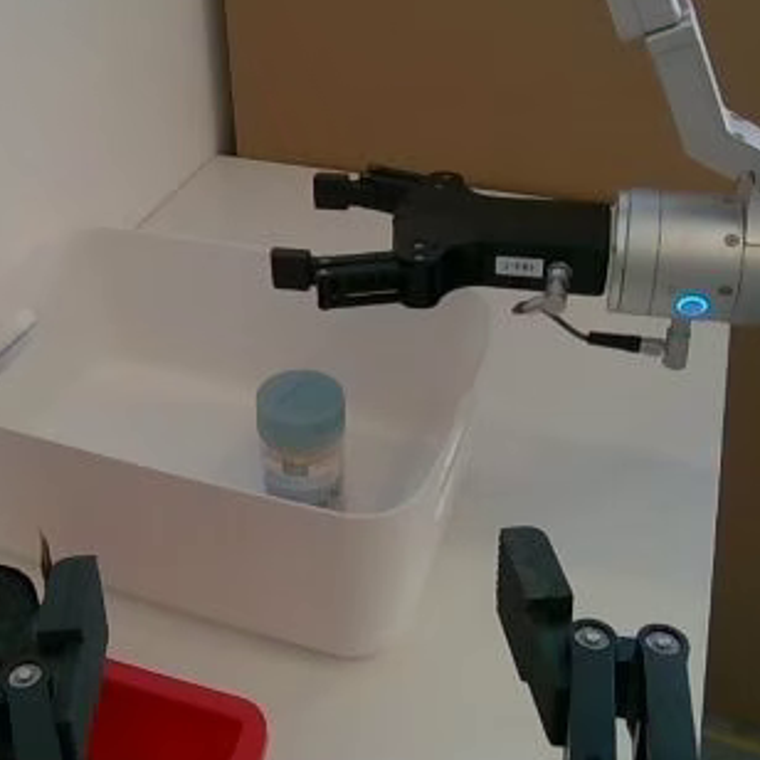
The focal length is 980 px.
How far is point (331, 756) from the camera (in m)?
0.442
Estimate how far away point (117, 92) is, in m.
0.816
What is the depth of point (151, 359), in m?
0.683
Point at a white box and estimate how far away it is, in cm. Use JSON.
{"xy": [85, 398], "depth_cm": 67.0}
